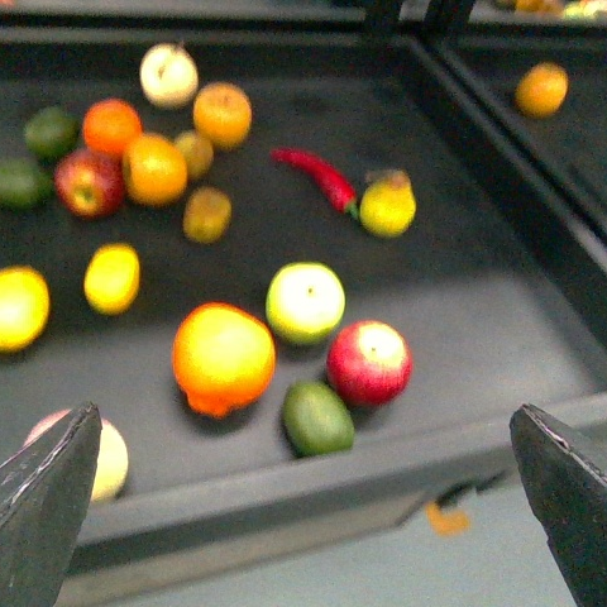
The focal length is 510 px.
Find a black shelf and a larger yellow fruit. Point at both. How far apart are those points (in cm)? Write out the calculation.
Black shelf: pixel (463, 304), depth ~ 62.6 cm
Larger yellow fruit: pixel (9, 309), depth ~ 47.1 cm
Difference in the image plane ~ 48.9 cm
Depth difference = 62.6 - 47.1 = 15.5 cm
Total distance = sqrt(difference in the image plane**2 + depth difference**2) = sqrt(48.9**2 + 15.5**2) = 51.3 cm
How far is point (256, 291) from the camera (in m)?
0.59
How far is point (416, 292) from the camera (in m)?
0.63
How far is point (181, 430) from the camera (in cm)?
47.4
